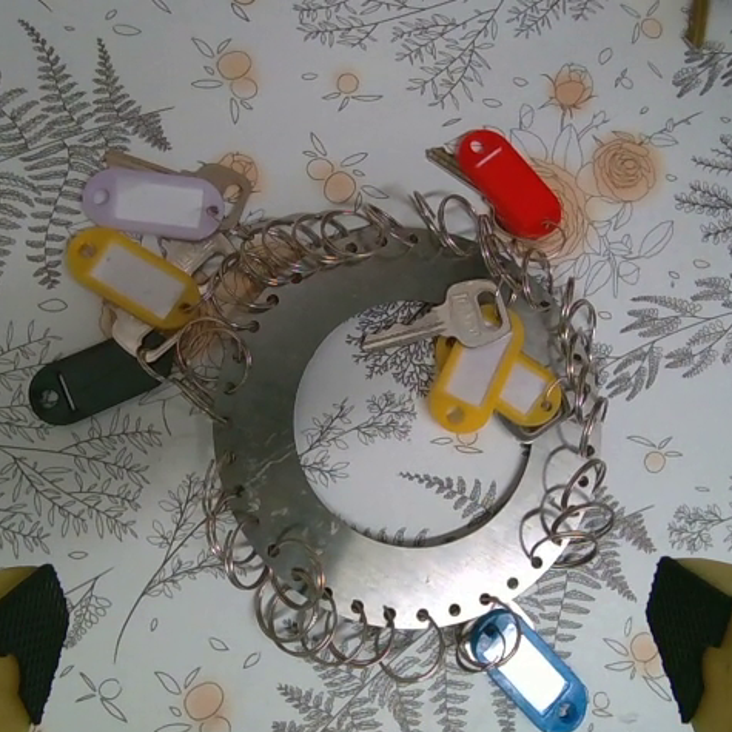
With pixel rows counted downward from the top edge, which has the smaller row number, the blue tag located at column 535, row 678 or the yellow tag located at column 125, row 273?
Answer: The yellow tag
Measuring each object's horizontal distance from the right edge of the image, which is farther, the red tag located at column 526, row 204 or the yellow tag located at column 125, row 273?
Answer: The yellow tag
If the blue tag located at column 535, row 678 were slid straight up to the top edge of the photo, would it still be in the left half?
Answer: No
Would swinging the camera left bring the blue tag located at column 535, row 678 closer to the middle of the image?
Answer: No
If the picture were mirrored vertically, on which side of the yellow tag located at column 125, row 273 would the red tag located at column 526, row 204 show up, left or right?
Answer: Right
